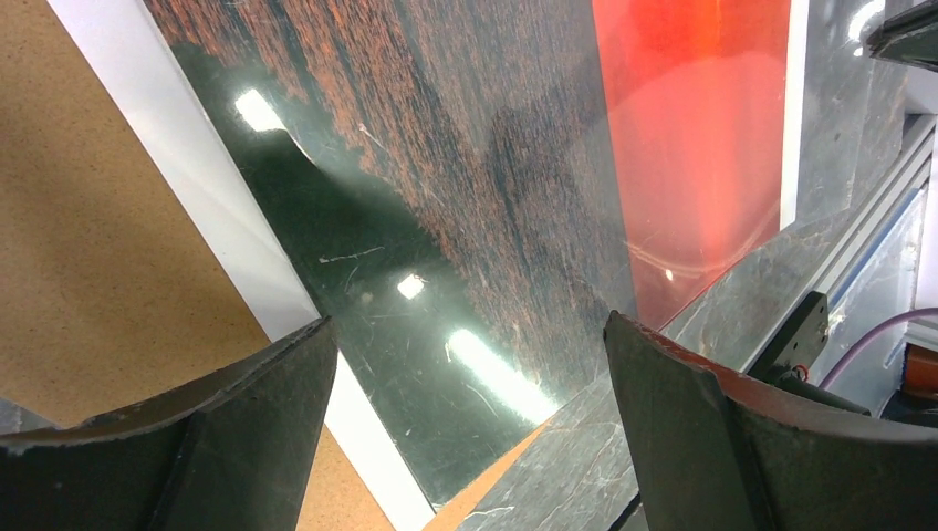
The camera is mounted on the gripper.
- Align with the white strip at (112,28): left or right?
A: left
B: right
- A: left
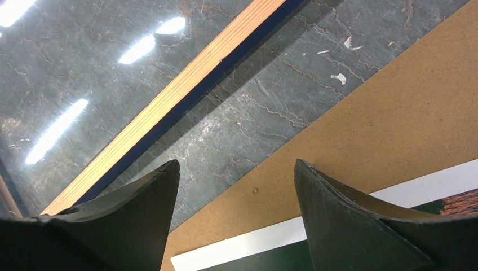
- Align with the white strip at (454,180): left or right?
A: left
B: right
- B: right
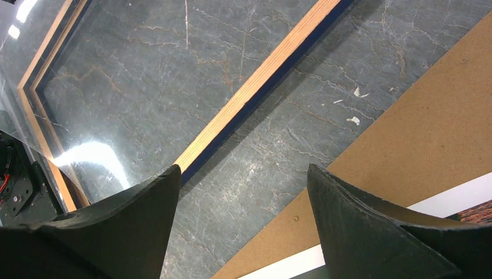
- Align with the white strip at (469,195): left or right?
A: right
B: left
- A: right
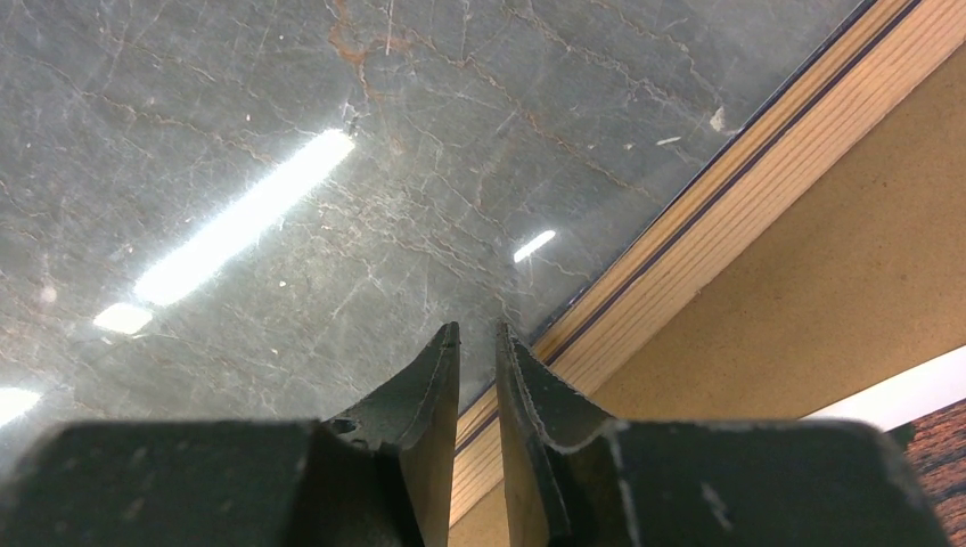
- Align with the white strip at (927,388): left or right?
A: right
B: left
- A: right
